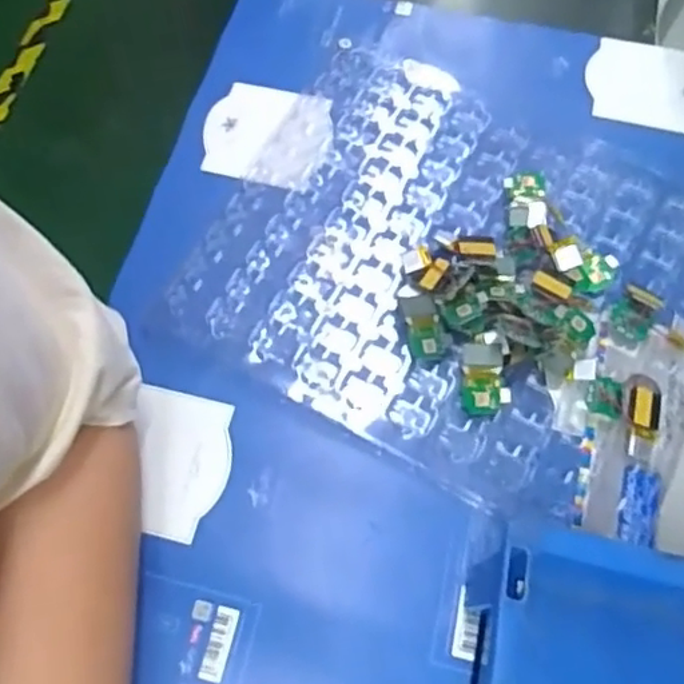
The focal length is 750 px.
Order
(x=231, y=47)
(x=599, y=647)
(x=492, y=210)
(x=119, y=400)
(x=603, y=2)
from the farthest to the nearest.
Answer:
(x=603, y=2)
(x=231, y=47)
(x=492, y=210)
(x=599, y=647)
(x=119, y=400)

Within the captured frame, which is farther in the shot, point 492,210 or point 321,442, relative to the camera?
point 492,210

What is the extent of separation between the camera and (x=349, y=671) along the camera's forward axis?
0.36 m

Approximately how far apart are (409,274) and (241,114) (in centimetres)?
16.7

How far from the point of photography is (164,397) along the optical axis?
16.47 inches

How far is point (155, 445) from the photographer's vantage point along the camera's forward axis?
16.05 inches

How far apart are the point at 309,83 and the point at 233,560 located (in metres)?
0.32

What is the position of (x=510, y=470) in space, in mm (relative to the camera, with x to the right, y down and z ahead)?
(89, 68, 401)

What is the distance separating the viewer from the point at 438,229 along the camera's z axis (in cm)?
46.7

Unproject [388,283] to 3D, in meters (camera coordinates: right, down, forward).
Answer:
(0.027, -0.035, 0.448)

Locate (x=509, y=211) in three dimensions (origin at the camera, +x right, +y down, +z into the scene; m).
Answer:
(0.103, -0.081, 0.467)

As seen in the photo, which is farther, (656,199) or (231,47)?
(231,47)

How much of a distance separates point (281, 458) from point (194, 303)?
10.4 centimetres

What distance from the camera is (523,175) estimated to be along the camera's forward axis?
47.4 centimetres

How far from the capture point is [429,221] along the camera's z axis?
0.47m

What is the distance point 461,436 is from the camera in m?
0.41

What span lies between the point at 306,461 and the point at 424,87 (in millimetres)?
269

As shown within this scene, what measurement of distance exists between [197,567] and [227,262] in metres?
0.17

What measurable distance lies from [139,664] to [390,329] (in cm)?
21.9

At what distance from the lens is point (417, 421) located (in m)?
0.41

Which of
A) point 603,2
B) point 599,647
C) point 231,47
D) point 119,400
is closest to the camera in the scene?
point 119,400

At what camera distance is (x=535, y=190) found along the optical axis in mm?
470

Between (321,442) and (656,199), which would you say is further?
(656,199)
